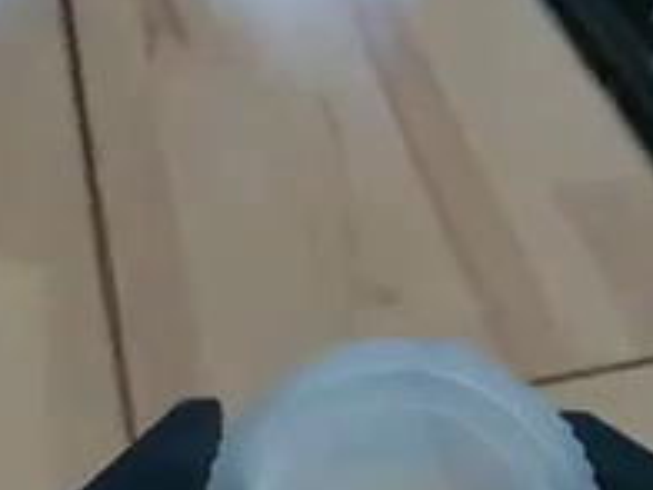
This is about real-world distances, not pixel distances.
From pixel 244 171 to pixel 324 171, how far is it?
3.1 centimetres

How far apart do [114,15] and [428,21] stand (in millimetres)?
145

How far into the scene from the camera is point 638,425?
0.906 ft

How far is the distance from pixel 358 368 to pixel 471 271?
0.953 feet

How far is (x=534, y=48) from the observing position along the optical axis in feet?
1.614

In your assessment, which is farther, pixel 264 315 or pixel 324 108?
pixel 324 108

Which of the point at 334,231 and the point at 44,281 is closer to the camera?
the point at 44,281

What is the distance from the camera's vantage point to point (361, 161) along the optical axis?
0.425 m

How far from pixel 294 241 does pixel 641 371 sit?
142mm

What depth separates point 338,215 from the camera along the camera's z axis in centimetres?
40.0

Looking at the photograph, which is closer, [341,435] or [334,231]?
[341,435]

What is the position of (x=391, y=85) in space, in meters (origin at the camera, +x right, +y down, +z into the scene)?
(0.028, -0.068, 0.466)

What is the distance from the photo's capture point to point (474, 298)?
0.371 m

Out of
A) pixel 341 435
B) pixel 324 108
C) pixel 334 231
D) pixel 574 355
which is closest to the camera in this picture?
pixel 341 435

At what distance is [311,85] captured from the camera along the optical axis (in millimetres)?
463

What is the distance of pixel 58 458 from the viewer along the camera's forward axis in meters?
0.314

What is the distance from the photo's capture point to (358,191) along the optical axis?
0.410 meters

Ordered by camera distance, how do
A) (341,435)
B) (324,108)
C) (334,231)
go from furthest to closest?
1. (324,108)
2. (334,231)
3. (341,435)

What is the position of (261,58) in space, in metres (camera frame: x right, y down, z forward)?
(-0.029, -0.082, 0.478)

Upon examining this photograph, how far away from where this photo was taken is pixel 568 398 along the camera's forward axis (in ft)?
0.931

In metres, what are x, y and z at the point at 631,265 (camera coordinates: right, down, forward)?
(0.109, 0.007, 0.388)

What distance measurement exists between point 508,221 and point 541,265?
2.5cm

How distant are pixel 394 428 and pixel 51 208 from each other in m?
0.324
